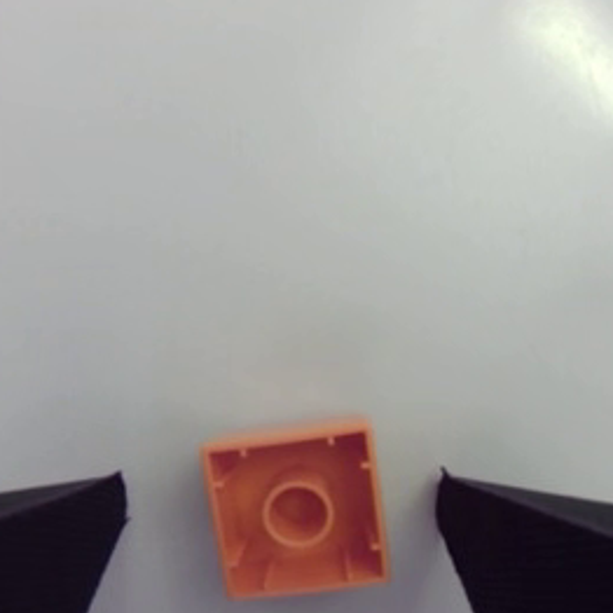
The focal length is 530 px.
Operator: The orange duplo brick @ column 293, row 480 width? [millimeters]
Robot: 32
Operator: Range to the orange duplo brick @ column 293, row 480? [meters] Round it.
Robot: 0.09
